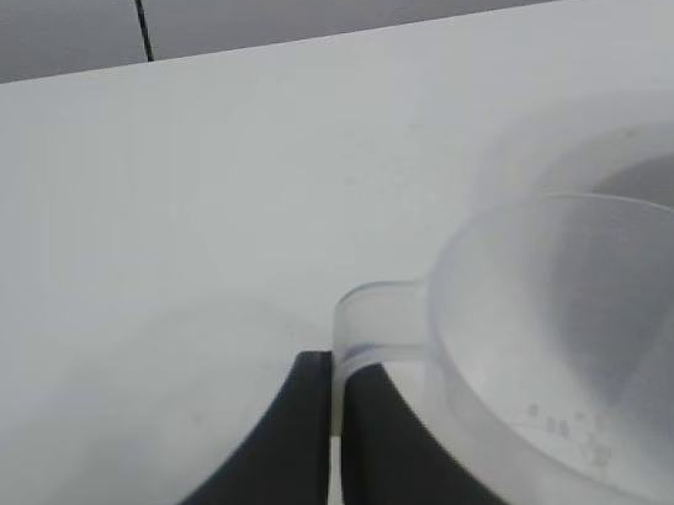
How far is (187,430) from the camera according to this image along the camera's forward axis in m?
0.209

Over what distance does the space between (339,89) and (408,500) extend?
1.030 feet

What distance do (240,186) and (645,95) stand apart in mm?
235

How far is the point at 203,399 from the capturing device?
0.714ft

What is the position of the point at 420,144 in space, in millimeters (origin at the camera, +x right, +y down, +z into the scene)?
(43, -55, 324)

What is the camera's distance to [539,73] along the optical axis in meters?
0.377

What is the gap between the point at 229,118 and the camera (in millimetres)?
339

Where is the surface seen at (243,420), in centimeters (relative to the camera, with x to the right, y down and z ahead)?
(-3.1, 5.6, 21.2)

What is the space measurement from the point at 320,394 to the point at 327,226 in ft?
0.600

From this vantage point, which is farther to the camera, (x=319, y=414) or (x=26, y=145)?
(x=26, y=145)

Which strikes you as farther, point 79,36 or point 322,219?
point 79,36

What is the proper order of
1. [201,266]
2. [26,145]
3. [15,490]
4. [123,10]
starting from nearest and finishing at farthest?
[15,490] → [201,266] → [26,145] → [123,10]

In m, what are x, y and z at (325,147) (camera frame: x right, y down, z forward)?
(-0.006, -0.053, 0.321)

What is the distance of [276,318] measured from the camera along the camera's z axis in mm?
243

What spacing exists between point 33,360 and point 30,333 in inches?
0.52

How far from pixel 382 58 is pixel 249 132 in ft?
0.355

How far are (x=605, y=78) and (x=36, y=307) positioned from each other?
0.325 meters

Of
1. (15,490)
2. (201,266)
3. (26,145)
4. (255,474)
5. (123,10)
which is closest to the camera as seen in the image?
(255,474)

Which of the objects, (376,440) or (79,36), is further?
(79,36)

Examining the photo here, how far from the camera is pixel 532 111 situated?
1.137 feet

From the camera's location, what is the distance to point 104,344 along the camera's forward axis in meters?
0.234

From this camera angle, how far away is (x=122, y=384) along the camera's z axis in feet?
0.728

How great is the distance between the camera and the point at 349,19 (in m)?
0.501
